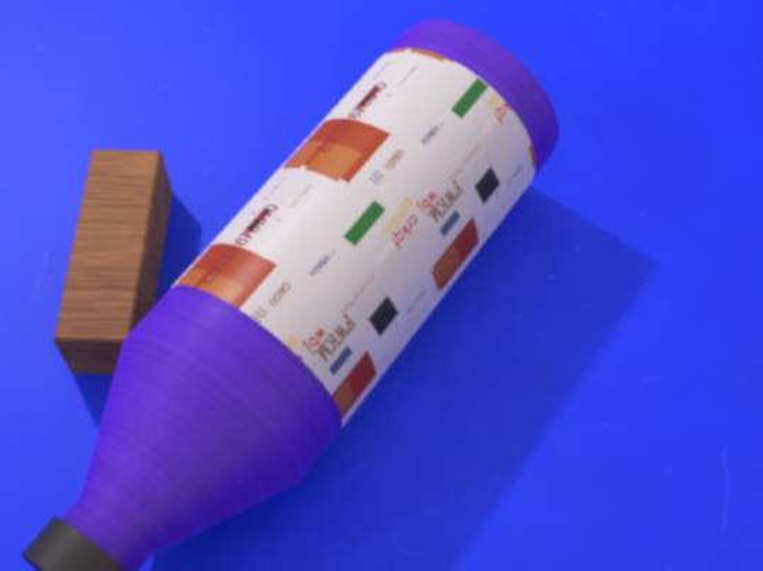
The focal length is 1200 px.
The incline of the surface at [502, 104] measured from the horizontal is 34 deg.
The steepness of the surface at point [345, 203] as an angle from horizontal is 3 deg.
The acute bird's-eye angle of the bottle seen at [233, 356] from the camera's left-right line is 55 deg.
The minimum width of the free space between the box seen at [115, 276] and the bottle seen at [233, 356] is 6 millimetres.
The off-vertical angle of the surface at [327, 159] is 68 deg.
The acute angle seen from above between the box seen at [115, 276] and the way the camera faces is 3 deg.
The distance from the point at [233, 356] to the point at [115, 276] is 77 millimetres.
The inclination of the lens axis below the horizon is 61 deg.
